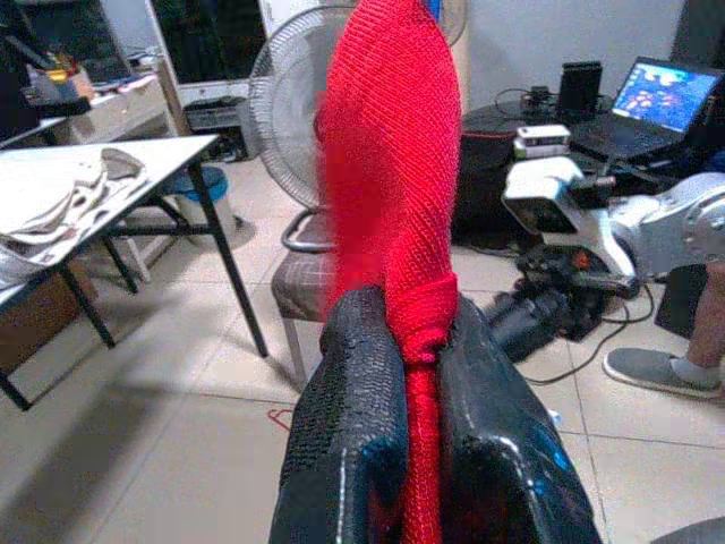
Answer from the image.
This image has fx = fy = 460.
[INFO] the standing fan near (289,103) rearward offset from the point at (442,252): 105cm
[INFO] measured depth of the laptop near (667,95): 105cm
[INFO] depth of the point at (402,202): 9cm
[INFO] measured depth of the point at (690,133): 103cm
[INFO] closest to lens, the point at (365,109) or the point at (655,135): the point at (365,109)
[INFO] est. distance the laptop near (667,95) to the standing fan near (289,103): 89cm
